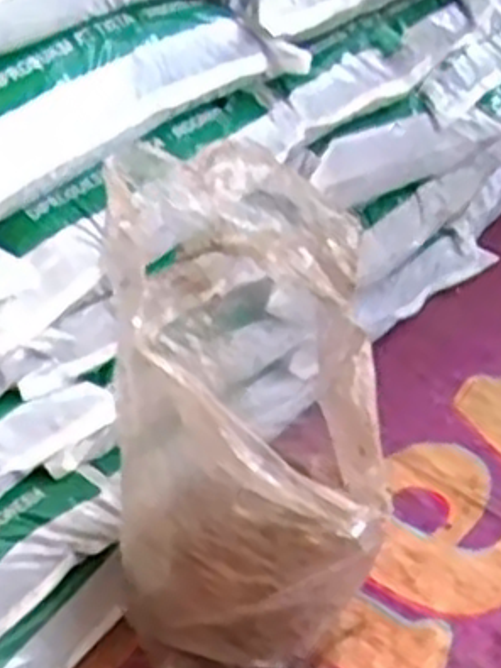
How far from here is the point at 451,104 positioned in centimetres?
112.0

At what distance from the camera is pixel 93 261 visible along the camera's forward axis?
79.5 centimetres

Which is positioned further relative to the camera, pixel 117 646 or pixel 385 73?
pixel 385 73

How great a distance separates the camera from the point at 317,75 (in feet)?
3.116

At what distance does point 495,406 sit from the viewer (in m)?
1.054

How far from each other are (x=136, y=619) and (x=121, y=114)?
0.373 m

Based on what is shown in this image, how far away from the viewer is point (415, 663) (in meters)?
0.858

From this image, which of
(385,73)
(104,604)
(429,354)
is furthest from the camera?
(429,354)

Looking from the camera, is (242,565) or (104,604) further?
(104,604)

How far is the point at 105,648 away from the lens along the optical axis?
878mm

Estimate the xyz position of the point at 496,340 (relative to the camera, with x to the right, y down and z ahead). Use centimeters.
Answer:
(24.8, 0.8, 111.5)

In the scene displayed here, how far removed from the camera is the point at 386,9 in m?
1.006

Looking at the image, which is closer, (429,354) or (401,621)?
(401,621)

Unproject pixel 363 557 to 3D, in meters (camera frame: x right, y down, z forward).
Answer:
(0.076, 0.152, 0.741)

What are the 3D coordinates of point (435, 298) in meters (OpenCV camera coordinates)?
(0.201, -0.038, 1.200)

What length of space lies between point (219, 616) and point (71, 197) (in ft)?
1.051

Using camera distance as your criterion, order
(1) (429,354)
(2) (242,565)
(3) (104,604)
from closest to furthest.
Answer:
(2) (242,565)
(3) (104,604)
(1) (429,354)

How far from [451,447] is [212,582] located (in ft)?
1.139

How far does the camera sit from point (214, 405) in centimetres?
69.1

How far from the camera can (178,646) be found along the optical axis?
2.717 ft

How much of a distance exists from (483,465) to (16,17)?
0.568 m

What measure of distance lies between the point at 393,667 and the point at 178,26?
0.516 m

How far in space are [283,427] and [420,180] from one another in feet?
1.004
